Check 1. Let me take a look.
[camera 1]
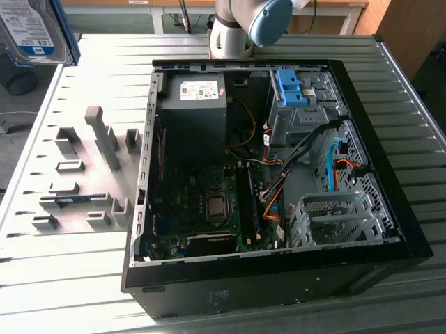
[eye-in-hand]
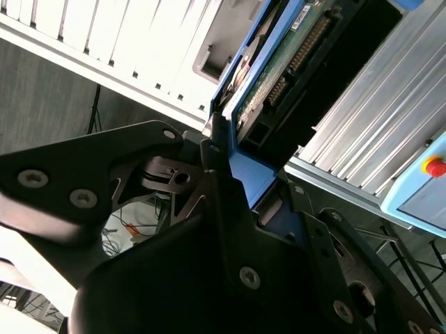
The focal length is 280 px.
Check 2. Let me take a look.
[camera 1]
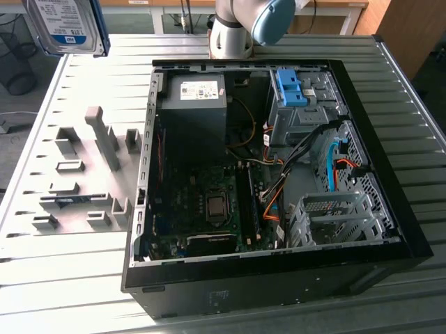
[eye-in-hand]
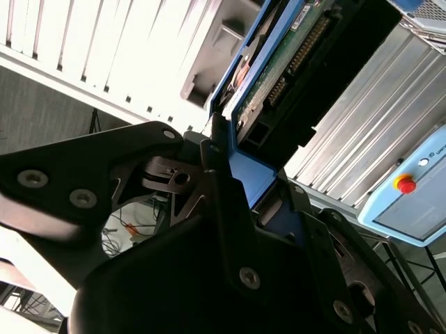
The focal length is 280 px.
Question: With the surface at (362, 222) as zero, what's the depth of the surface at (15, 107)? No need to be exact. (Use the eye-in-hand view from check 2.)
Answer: 77 cm

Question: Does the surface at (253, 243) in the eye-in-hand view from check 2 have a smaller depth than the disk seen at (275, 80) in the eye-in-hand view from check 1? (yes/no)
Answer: yes

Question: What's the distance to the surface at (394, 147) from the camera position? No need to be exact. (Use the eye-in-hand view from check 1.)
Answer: 51 cm

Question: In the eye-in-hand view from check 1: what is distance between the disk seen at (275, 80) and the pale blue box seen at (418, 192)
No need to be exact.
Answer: 54 cm

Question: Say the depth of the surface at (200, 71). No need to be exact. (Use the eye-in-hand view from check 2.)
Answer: 45 cm

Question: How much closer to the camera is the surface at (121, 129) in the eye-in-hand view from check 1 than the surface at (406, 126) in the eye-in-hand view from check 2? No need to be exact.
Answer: 40 cm

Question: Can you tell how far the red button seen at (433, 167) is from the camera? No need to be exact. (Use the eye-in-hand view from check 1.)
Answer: 46 cm

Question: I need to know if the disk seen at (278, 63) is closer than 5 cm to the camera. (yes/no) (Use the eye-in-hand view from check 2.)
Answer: no

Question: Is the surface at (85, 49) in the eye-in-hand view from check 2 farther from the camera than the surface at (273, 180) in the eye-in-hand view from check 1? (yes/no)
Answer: yes

